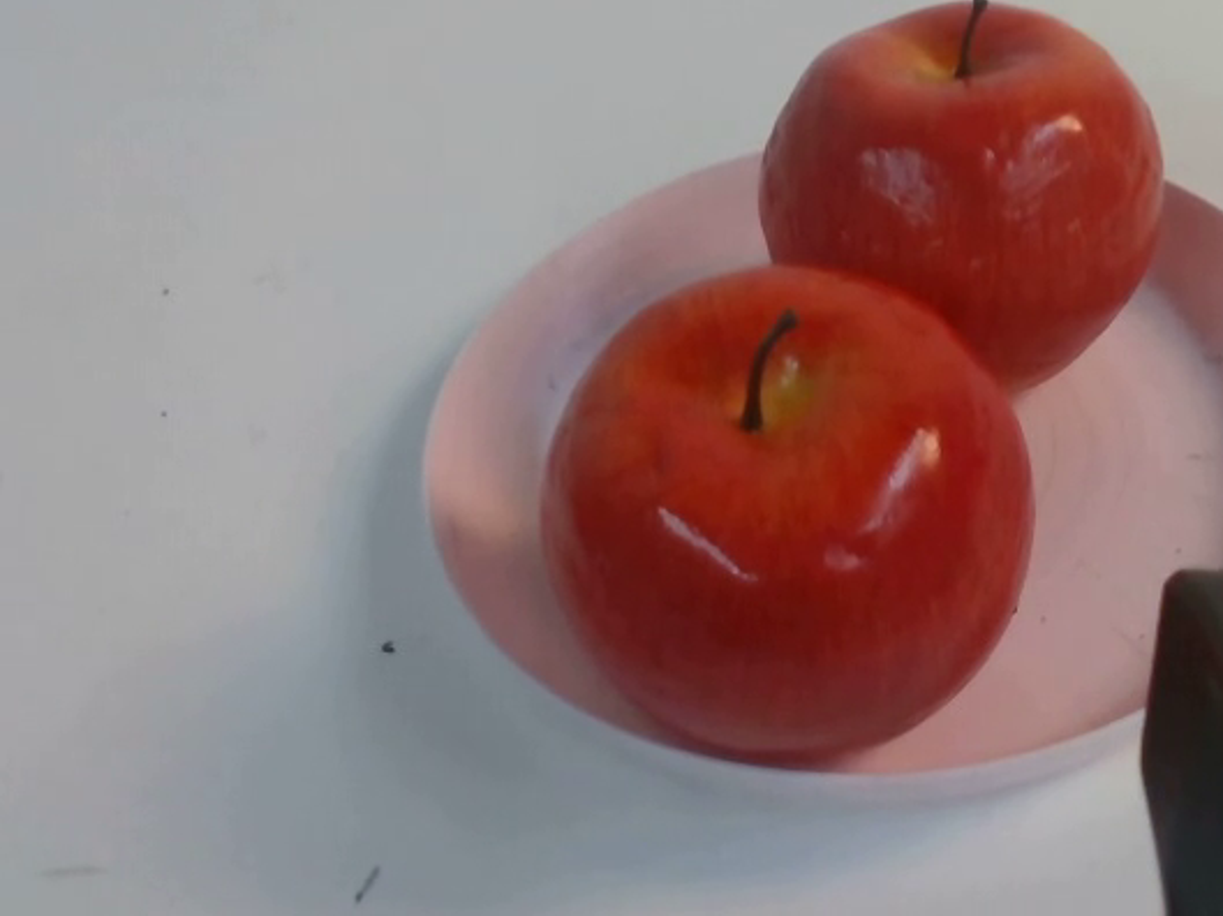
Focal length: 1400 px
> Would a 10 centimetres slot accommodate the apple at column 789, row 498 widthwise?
yes
